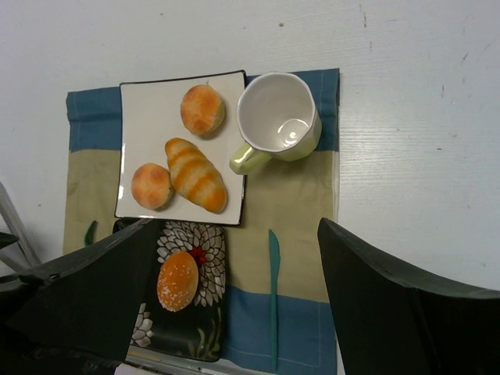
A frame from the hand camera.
Q1. The white plate @ (x=149, y=117), left of the hand or right of it? Use a full sentence.
A1. Relative to my fingers, the white plate @ (x=149, y=117) is on my left.

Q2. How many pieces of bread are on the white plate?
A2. Three.

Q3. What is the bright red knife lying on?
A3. The knife is teal, not red; it's lying on the cloth mat.

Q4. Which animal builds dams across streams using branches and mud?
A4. Beavers build dams across streams using branches and mud.

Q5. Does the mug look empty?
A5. Yes, it looks empty.

Q6. My fingers vs the black floral plate @ (x=205, y=344): how far apart, left to right? Use a full sentence.
A6. The sideways correction needed to align the end effector with the black floral plate @ (x=205, y=344) is 5.7 cm to the left.

Q7. how far do I still have to push forward to be even with the black floral plate @ (x=205, y=344)
Use a full sentence.
A7. Counting only the direction the gripper points, the black floral plate @ (x=205, y=344) is ahead of the jaw tips by 2.2 cm.

Q8. Should the hand be moved left or right to match up with the teal knife @ (x=273, y=290)? Use a full sentence.
A8. With respect to the fingers, the teal knife @ (x=273, y=290) is located on the right.

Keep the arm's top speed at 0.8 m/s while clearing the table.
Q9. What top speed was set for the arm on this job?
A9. 0.8 m/s.

